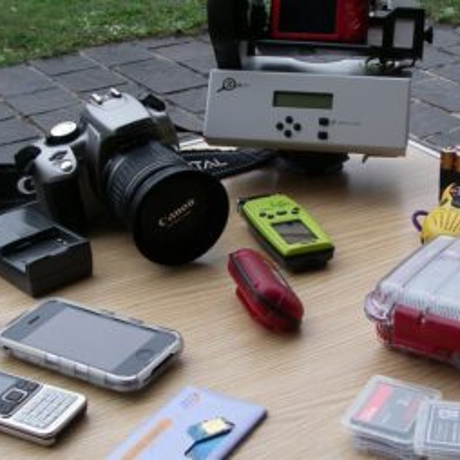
**Question:** Determine whether the digital slr camera @ (127, 178) is narrower than 10 in. (Y/N)
**Answer:** Y

**Question:** wondering how long the white rugged smartphone @ (91, 345) is
I need it in inches. Digits only.
**Answer:** 4.3

**Question:** In the real world, how long is the camera lens (inches)? Digits only.
**Answer:** 3.5

**Question:** Let me know the depth of the white rugged smartphone @ (91, 345). I need it in inches. Digits only.
**Answer:** 36.2

